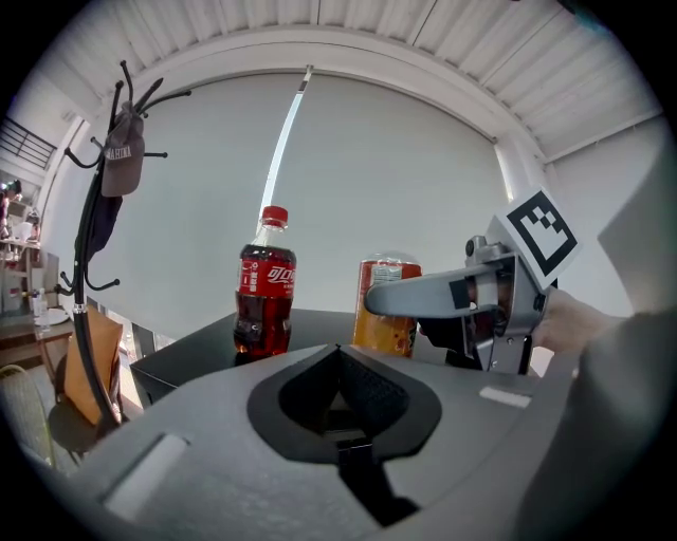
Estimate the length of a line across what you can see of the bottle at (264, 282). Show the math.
Actual size: about 5.2 cm
Edges: (239, 281), (293, 285)
Size in pixels = sqrt((293 - 239)^2 + (285 - 281)^2) = 54 px
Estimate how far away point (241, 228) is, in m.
0.62
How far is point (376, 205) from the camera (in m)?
0.71
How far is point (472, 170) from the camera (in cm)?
84.5
